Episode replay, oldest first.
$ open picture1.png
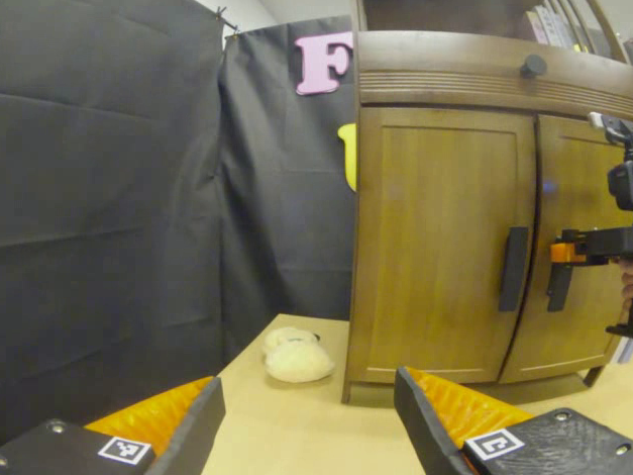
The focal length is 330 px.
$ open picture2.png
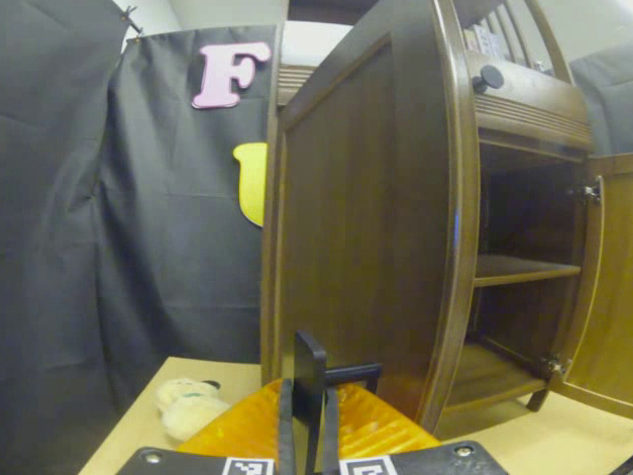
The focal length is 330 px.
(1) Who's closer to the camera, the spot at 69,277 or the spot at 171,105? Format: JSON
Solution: {"result": "spot at 69,277"}
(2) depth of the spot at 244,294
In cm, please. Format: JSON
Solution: {"result_cm": 49.8}
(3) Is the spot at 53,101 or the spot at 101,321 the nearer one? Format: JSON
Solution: {"result": "spot at 53,101"}
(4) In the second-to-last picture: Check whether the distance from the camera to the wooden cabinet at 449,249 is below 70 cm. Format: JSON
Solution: {"result": true}
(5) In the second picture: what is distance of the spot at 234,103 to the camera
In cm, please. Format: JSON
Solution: {"result_cm": 50.4}
